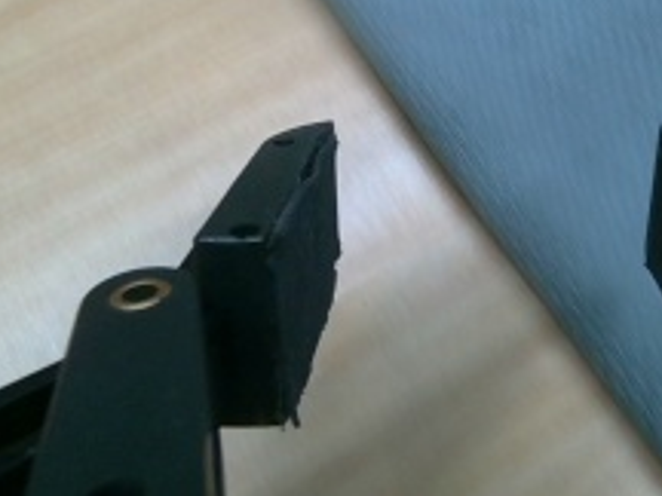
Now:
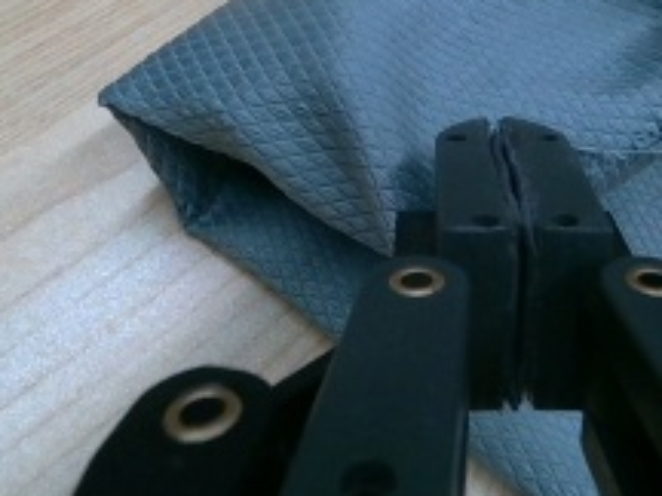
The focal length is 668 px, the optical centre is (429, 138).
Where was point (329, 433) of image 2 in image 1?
on the gripper
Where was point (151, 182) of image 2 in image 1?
[475, 247]
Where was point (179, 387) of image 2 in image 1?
on the gripper
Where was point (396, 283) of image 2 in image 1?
on the gripper
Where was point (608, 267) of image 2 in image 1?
on the gripper
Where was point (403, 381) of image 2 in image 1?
on the gripper
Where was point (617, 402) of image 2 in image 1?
on the gripper
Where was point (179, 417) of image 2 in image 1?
on the gripper
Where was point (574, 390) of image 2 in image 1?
on the gripper
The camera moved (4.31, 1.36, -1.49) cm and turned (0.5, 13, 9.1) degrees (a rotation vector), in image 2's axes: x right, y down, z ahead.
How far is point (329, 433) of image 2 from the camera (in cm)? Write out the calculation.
Same point in image 1: it moves with the camera, so can't triangulate
Depth by eye ≈ 5.1 cm
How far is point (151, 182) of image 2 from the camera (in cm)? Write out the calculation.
Same point in image 1: (475, 247)
Lens distortion: small
Corrected for the turn = (475, 247) rotated by (-0.5, -13, -9.1) degrees = (341, 257)
Disparity in x = 341 - 151 = 190 px
Pixels from centre = 341 - 429 = -88 px
Depth = (focal length × move right - pixels from centre × move ahead) / disparity = (668 × 4.31 - (-88) × (-1.49)) / 190 = (2879.08 - 131.12) / 190 = 2747.96 / 190 = 14.5 cm
